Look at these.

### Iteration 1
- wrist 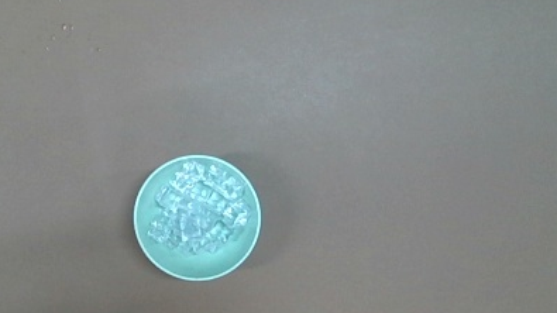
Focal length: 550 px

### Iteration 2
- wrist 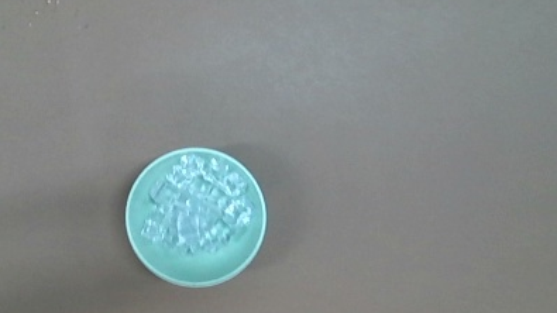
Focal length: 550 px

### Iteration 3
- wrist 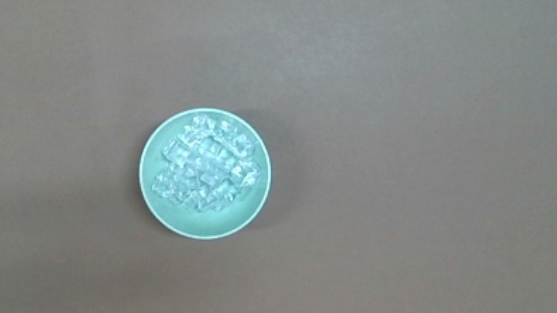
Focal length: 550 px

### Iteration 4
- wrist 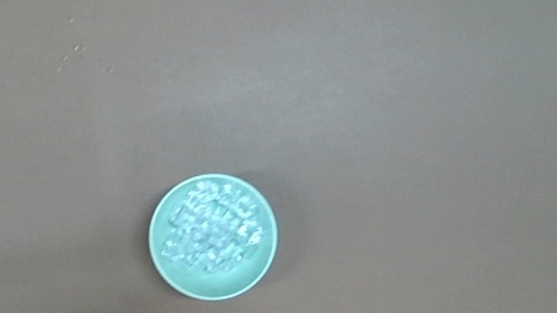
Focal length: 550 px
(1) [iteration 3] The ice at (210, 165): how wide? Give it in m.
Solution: 0.101 m.
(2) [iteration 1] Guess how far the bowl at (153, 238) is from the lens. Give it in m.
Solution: 0.593 m.
